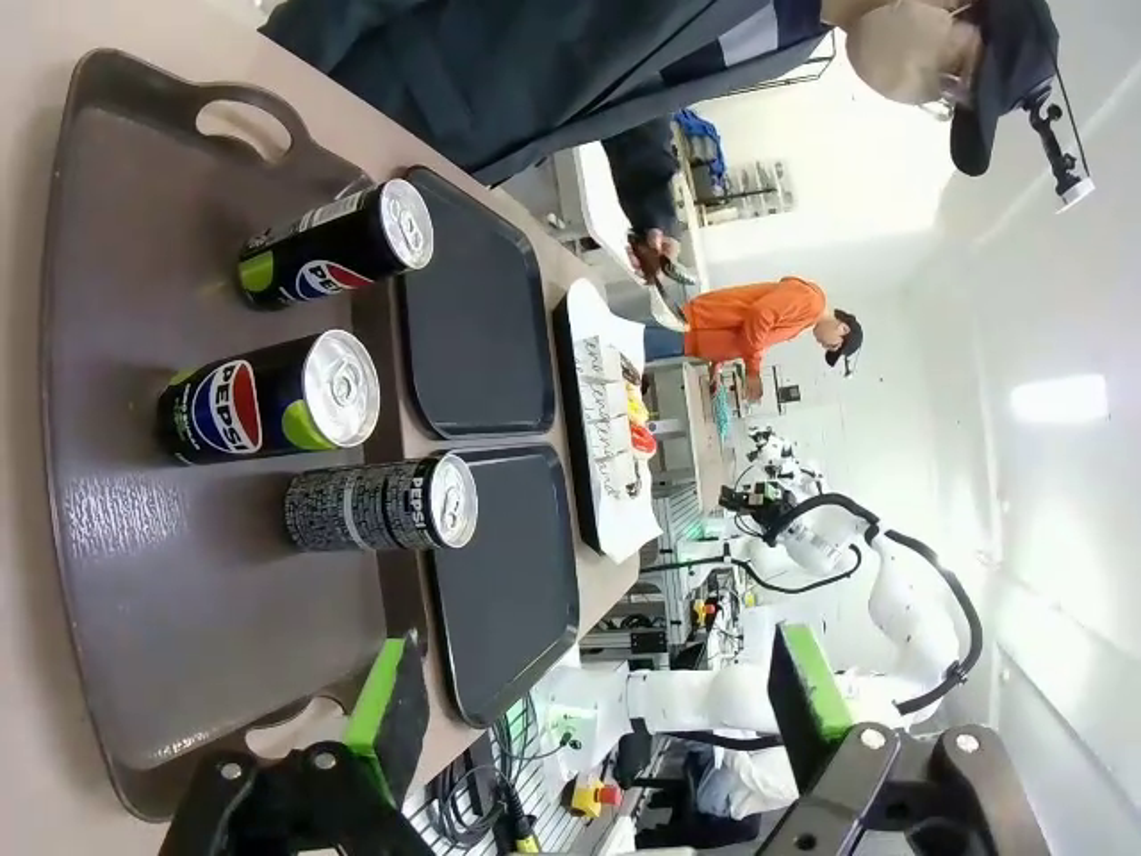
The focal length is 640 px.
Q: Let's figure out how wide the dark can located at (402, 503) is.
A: Approximately 4.7 centimeters.
